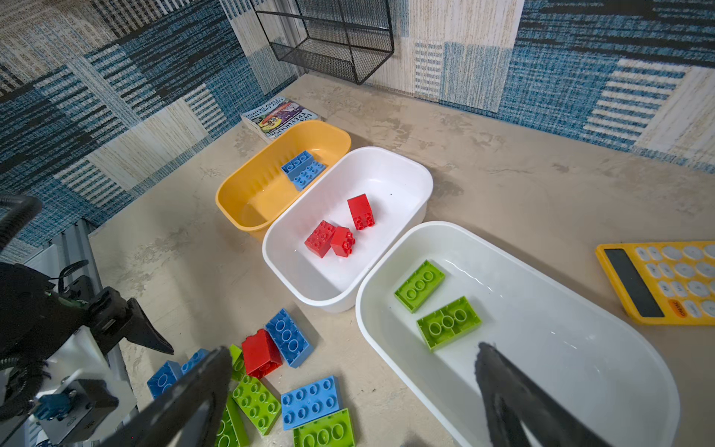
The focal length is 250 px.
Q: Which of the gripper's sides, left or right, faces away from the lime green studded plastic brick at (448, 323) from the wrist camera's view?
Options: left | right
A: left
Q: Sliding the red lego at (261, 354) straight sideways in the image until it meets the lime green studded plastic brick at (448, 323), which direction would it travel: left or right?
Options: left | right
A: right
Q: To extend this photo's scene beyond the red lego at (261, 354), continuing away from the gripper, should I add canvas on the left or right edge?
Options: right | left
A: left
